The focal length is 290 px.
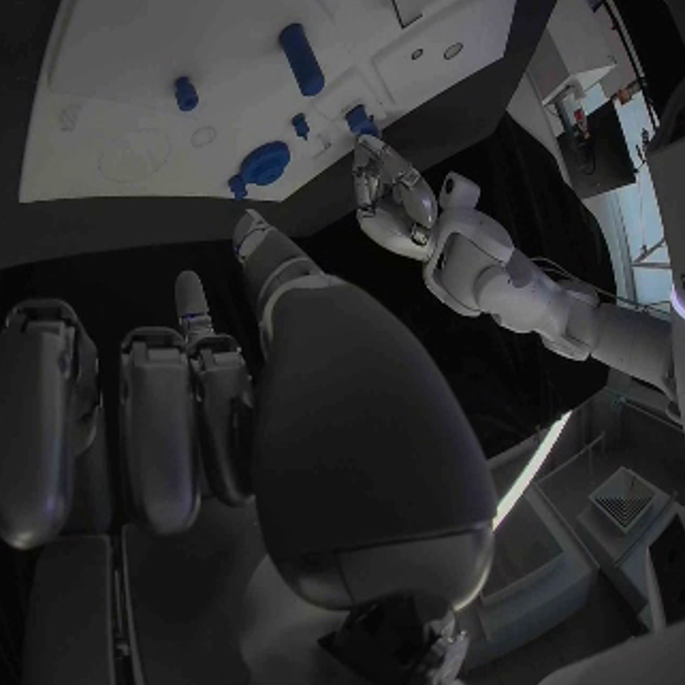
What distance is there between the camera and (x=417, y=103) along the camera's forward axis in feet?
1.081

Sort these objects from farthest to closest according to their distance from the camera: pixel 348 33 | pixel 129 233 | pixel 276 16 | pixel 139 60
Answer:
pixel 129 233, pixel 348 33, pixel 276 16, pixel 139 60

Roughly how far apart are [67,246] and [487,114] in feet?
2.385

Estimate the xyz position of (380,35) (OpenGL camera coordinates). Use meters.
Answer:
(0.046, 0.202, -0.187)

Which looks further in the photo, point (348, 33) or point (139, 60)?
point (348, 33)

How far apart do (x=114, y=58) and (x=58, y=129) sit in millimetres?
66

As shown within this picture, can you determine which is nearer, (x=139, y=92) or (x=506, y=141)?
(x=139, y=92)

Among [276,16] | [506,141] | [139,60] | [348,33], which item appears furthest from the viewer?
[506,141]

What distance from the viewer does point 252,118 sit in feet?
0.700

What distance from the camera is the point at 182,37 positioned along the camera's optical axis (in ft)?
0.314

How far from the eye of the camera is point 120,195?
193mm

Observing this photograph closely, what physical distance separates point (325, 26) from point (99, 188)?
20.9cm

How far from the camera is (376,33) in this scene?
0.183m

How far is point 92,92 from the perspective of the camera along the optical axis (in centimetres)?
8.6

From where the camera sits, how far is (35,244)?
0.156 metres

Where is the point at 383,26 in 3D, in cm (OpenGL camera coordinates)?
(4.7, 20.0, -17.8)

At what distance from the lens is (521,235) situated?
1.317 m

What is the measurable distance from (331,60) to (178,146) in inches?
5.61

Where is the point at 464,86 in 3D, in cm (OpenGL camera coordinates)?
(19.5, 28.6, -34.1)

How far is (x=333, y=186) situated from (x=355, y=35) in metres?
0.349

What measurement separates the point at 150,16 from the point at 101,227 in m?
0.219

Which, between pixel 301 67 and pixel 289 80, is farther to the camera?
pixel 289 80

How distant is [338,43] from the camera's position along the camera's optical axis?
0.177 metres
